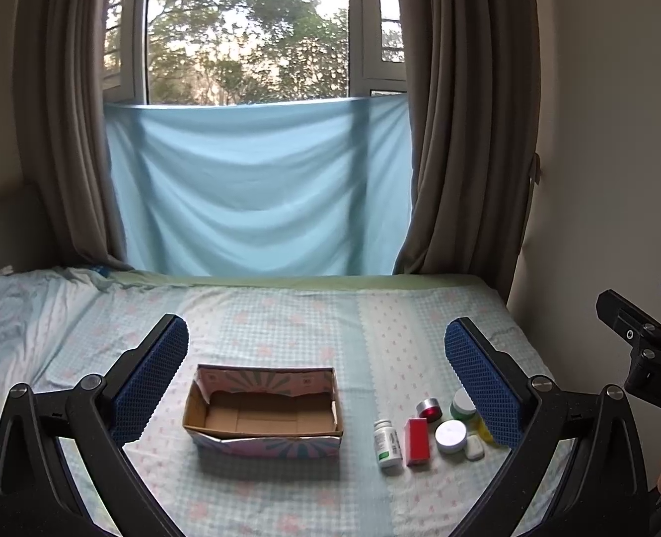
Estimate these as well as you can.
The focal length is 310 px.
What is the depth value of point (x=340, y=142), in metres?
1.061

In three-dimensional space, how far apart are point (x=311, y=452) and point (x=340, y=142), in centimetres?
99.1

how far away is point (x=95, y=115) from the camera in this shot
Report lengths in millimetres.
784

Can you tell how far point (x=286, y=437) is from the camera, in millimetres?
507

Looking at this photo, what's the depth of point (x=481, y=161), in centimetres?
88.9

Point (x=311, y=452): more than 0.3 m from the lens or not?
Yep.

